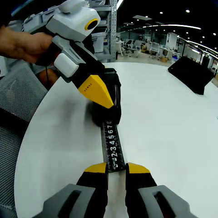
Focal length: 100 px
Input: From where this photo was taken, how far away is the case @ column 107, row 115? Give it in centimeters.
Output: 16.3 centimeters
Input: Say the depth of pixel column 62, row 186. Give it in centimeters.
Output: 9.3 centimeters
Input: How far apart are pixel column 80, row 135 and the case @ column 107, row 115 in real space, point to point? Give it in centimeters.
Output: 5.8 centimeters
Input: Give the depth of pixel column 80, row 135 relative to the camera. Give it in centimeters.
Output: 15.8 centimeters
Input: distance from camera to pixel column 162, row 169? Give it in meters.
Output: 0.107 meters
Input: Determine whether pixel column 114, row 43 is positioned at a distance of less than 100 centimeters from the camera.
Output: yes
